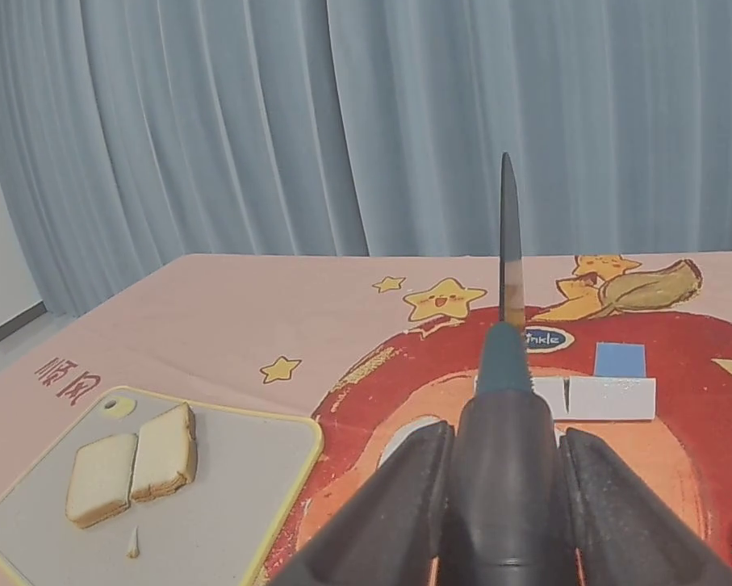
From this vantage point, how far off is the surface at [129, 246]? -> Estimated at 183.9 cm.
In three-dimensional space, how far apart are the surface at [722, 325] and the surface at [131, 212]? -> Looks like 198.9 cm.
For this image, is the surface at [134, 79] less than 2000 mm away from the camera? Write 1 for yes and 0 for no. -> 1
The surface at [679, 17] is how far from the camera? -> It's roughly 53.7 cm from the lens.
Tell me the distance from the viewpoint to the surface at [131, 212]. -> 174.1 cm or so.
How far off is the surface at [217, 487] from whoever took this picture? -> Around 28.2 cm.
